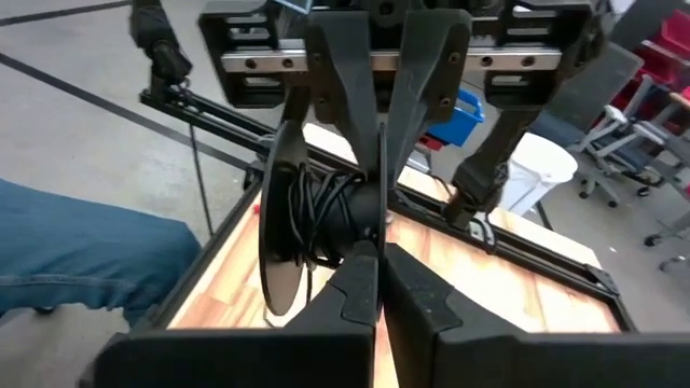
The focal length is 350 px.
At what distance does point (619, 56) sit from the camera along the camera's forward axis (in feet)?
7.81

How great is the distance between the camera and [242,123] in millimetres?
679

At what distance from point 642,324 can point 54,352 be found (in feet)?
9.14

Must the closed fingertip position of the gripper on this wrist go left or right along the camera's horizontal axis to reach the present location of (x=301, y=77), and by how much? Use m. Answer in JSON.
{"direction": "left", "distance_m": 0.035}

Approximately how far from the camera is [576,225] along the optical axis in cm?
266.4

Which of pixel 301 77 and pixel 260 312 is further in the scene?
pixel 260 312

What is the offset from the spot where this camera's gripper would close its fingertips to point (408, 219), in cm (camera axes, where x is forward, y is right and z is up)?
(56.4, 10.7, -2.7)

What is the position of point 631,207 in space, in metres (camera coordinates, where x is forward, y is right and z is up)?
(3.336, 2.747, -0.111)

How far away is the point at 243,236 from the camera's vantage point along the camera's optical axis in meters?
0.50

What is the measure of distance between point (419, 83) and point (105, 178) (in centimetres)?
162.9

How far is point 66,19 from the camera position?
7.048ft

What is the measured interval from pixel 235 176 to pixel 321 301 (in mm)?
1710

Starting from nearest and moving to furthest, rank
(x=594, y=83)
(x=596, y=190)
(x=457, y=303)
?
(x=457, y=303) < (x=594, y=83) < (x=596, y=190)

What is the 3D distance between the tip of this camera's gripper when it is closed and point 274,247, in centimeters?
3.6

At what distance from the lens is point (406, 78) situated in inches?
5.63

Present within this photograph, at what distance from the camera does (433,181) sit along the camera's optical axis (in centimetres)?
80.1

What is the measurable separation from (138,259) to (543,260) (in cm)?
74.8

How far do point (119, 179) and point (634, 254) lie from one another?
3.43 m

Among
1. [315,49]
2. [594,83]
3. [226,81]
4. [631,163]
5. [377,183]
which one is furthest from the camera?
[631,163]

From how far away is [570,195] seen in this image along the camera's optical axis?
3051 millimetres

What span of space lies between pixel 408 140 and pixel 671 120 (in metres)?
4.41

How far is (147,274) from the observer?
1.682ft

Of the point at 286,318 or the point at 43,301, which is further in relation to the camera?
the point at 43,301

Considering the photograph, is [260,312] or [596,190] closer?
[260,312]

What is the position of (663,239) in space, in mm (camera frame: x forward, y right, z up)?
(2912, 2669, -369)

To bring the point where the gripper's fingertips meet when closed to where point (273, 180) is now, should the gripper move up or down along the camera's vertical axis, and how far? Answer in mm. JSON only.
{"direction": "up", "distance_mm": 24}

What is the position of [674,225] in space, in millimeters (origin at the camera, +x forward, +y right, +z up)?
(2835, 2686, -245)
